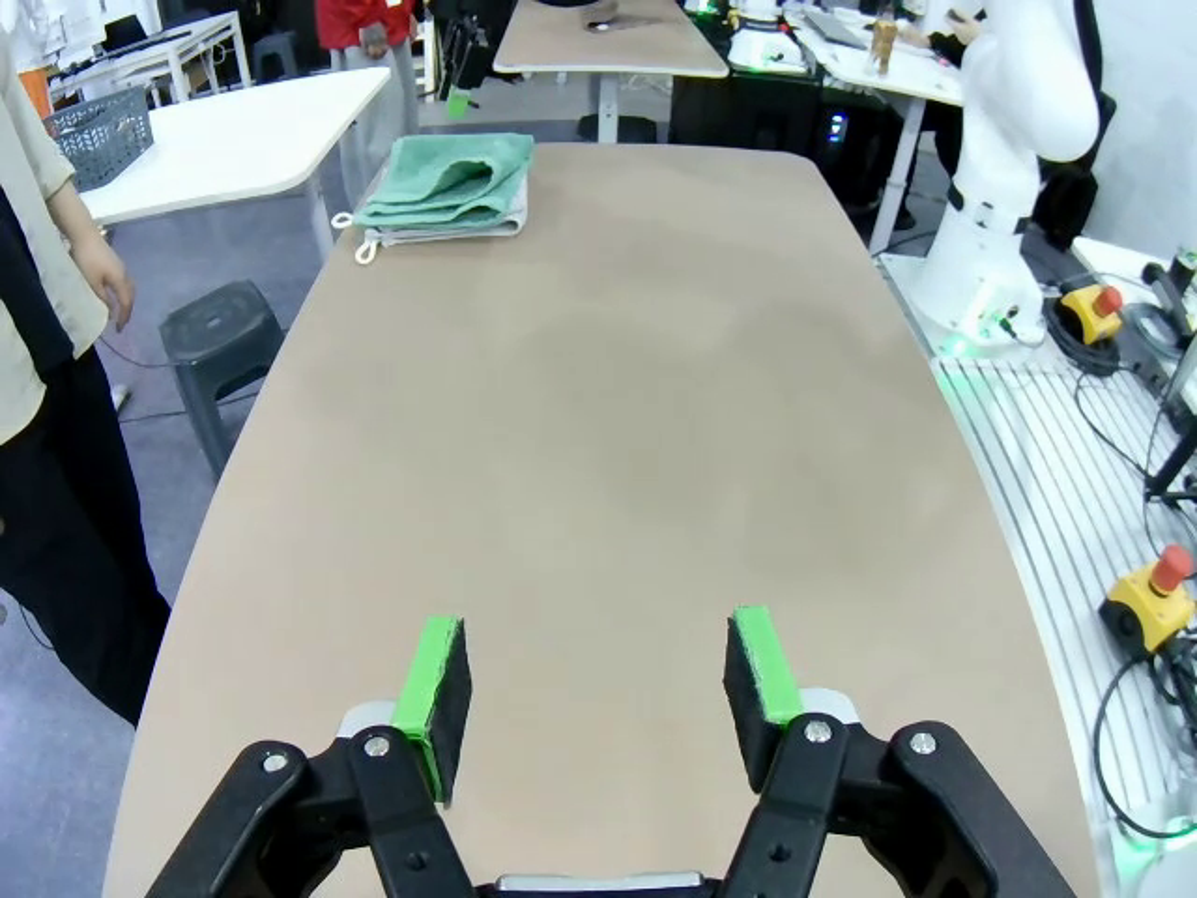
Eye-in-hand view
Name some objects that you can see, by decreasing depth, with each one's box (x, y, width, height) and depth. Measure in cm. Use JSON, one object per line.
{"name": "gray plastic stool", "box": [252, 32, 49, 52], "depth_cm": 367.5}
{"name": "white table", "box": [50, 13, 202, 90], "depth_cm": 259.8}
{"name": "black computer tower", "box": [808, 86, 95, 127], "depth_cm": 246.7}
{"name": "white table", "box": [494, 0, 234, 144], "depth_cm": 172.3}
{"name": "white table", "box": [786, 9, 177, 245], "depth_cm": 160.5}
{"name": "gray plastic stool", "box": [159, 281, 125, 198], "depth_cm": 133.6}
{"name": "white table", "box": [82, 69, 307, 189], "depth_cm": 96.9}
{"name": "gray plastic basket", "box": [45, 88, 108, 103], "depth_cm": 87.5}
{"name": "white folded cloth", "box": [333, 176, 194, 90], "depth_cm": 71.0}
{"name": "green folded cloth", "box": [353, 133, 182, 97], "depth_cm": 69.8}

